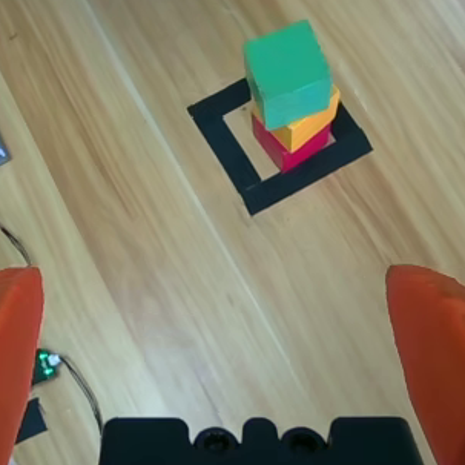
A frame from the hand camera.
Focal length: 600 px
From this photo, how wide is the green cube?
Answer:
4.5cm
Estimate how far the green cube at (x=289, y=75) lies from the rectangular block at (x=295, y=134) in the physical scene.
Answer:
5.0cm
